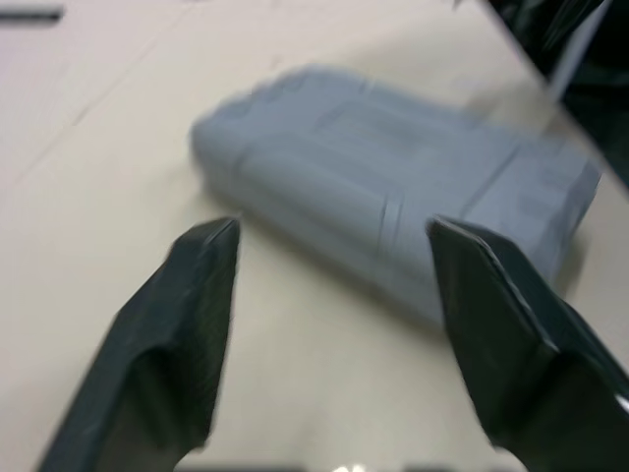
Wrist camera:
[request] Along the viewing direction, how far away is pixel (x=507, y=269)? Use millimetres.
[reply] 65
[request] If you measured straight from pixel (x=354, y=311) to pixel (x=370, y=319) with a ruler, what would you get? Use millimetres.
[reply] 8
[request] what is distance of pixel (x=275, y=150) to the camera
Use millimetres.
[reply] 200
